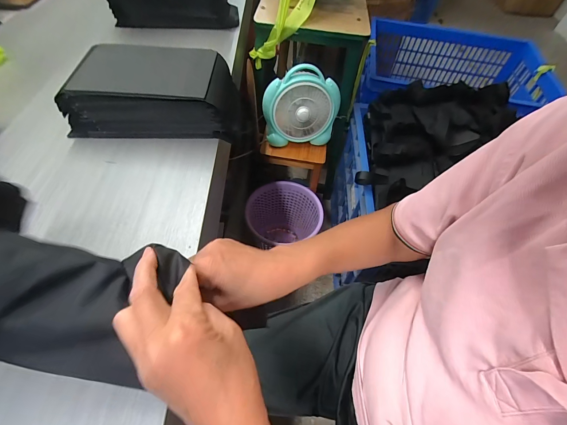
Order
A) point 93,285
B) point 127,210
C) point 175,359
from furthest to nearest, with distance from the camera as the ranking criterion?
1. point 127,210
2. point 93,285
3. point 175,359

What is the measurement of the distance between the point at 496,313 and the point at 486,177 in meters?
0.12

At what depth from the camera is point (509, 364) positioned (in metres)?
0.20

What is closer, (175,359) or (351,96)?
(175,359)

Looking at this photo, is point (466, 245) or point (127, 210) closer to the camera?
point (466, 245)

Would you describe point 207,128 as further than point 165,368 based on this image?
Yes

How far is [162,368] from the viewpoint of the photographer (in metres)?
0.18

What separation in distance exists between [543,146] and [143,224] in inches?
18.13

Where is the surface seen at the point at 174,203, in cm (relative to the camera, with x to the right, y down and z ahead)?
(-17.3, -1.5, 45.1)

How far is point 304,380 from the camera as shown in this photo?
40.6 centimetres

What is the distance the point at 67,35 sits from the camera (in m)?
0.79

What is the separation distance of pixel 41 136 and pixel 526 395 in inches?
30.09

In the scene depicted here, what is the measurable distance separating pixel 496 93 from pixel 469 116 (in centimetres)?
11.0

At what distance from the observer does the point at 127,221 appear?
0.42 m

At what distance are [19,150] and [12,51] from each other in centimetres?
50.4

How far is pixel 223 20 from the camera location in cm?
77.2

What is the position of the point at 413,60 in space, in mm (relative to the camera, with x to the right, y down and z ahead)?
(708, -827, 1549)

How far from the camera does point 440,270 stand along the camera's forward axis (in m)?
0.29

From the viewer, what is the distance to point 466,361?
241 millimetres

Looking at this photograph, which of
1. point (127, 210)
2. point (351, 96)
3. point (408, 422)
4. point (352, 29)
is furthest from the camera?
point (351, 96)

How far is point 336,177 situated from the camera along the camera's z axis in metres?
1.33

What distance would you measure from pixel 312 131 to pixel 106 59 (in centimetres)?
64.3

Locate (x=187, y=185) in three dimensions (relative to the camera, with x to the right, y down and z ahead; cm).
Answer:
(-15.8, -4.5, 46.8)
